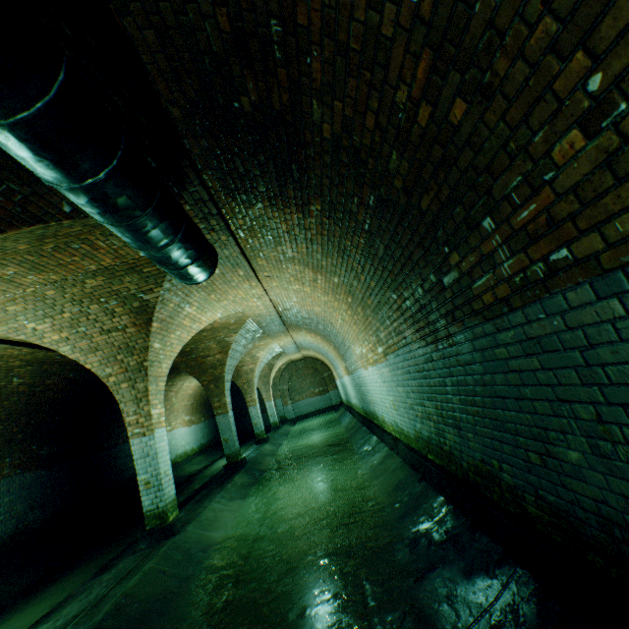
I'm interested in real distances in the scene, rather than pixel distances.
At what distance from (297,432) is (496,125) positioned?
1853 centimetres

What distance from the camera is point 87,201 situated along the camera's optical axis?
2.23 metres

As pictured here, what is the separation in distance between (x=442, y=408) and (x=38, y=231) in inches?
193

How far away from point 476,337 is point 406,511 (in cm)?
319

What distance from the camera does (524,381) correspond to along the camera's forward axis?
2008 millimetres

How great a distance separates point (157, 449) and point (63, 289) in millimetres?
3287

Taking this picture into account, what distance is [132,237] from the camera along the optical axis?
2754 millimetres

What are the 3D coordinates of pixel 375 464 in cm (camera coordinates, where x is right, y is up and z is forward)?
(135, -328, 689)

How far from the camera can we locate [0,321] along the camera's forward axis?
5.15 meters

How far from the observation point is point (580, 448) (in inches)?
67.6

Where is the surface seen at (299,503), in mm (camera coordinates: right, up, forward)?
(-327, -4061, 6750)

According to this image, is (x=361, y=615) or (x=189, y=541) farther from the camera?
(x=189, y=541)

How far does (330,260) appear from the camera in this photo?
5.05m

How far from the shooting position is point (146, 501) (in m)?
5.78

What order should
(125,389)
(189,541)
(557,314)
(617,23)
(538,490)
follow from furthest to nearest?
(125,389) > (189,541) > (538,490) > (557,314) > (617,23)

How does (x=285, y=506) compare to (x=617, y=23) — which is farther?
(x=285, y=506)

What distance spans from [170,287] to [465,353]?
495 centimetres

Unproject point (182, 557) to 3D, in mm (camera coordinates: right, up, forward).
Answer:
(-2084, -3834, 4957)

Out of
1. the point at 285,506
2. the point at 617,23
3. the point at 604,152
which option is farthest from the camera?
the point at 285,506

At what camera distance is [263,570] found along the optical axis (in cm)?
447

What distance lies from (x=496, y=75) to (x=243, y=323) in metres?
9.22

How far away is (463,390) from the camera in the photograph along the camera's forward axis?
291 centimetres
